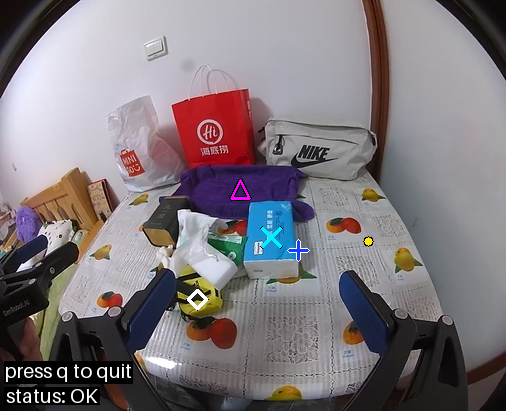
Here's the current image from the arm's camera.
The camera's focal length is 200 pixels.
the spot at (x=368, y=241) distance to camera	364 mm
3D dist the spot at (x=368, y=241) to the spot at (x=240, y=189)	367 mm
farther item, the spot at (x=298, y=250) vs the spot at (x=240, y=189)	the spot at (x=240, y=189)
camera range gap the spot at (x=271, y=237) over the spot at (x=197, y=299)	50 mm
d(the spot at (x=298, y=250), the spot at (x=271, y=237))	80 mm
